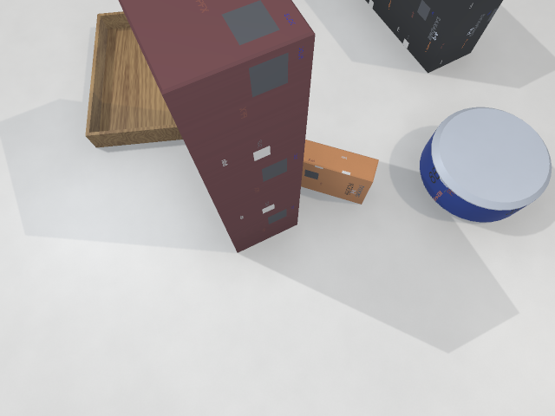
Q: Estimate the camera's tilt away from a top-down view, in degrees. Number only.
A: 21
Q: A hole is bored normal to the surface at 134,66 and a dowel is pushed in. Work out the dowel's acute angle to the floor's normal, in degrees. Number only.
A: 0
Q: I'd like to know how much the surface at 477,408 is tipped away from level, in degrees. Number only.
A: 0
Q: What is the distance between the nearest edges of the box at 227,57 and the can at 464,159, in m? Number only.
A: 0.10
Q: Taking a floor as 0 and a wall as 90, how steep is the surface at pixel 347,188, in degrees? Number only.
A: 90
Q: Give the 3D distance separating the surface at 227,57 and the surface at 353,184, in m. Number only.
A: 0.17
